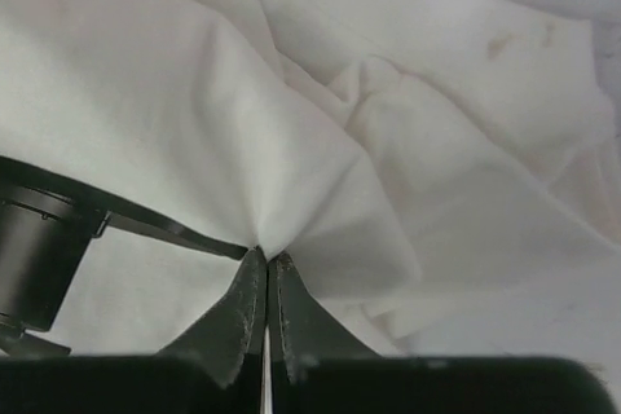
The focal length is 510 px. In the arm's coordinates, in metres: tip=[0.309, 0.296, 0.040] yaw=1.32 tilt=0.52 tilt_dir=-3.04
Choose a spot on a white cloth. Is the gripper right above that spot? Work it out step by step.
White cloth: pixel (198, 51)
Going straight down, the gripper lands at: (284, 230)
Error right in the image ≈ -0.021 m
Error up in the image ≈ 0.060 m
Image right, in the arm's axes = (cos(yaw), sin(yaw)) = (cos(1.32), sin(1.32)) = (0.248, 0.969)
Image up, in the arm's axes = (-sin(yaw), cos(yaw)) = (-0.969, 0.248)
Move = error right * image right + error up * image up = -0.021 * (0.248, 0.969) + 0.060 * (-0.969, 0.248) = (-0.063, -0.005) m
New position = tip + move = (0.309, 0.296) + (-0.063, -0.005) = (0.246, 0.291) m
Distance to move = sqrt((-0.063)^2 + (-0.005)^2) = 0.063 m
Lined up (within 0.02 m)? 0.063 >= 0.02, so no
